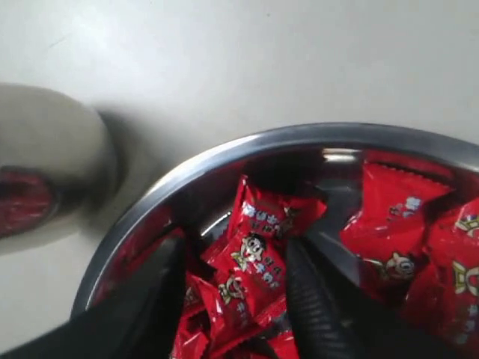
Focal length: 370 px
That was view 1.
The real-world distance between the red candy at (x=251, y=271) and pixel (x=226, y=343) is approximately 0.034m.
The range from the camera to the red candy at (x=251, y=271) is 0.155m.
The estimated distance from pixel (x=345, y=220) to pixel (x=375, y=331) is 0.087m.
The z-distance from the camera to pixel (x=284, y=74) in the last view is 0.162m.
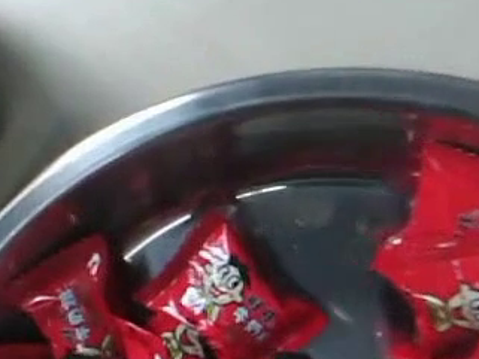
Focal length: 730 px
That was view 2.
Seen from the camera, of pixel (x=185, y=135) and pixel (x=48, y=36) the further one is pixel (x=48, y=36).
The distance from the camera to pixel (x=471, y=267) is 0.164m.
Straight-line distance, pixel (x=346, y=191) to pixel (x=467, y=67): 0.042m.
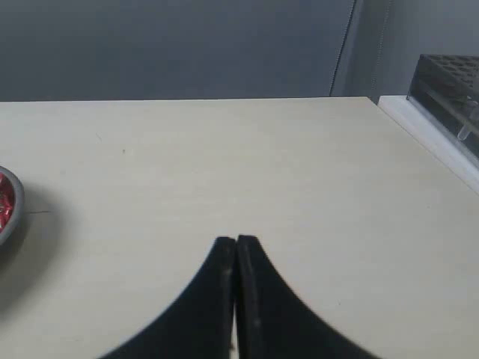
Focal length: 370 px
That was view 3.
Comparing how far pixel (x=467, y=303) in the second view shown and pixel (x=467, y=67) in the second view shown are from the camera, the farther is pixel (x=467, y=67) in the second view shown.
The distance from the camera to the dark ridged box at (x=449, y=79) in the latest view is 0.556m.
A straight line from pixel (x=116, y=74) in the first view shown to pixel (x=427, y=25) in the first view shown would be 0.144m long.
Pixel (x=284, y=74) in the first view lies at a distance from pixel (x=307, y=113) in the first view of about 0.020m.
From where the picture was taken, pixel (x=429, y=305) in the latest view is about 0.326m away.
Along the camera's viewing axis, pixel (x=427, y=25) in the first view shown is 0.142m out.
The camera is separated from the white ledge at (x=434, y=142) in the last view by 0.554m.
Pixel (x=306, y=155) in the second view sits 0.180m from the camera.
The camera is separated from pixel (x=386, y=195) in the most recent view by 0.454m.
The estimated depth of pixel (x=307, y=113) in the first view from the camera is 0.160m.
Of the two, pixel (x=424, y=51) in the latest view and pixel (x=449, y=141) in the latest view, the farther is pixel (x=424, y=51) in the latest view.
